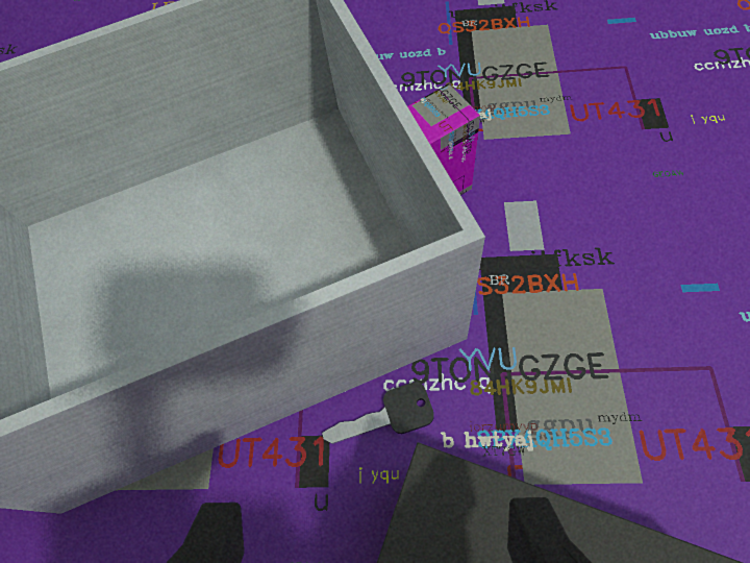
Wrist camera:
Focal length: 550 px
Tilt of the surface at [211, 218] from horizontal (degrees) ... 0°
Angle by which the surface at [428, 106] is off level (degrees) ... 0°
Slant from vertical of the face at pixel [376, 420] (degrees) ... 89°
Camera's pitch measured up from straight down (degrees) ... 26°
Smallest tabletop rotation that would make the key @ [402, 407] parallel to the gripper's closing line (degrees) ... 17°
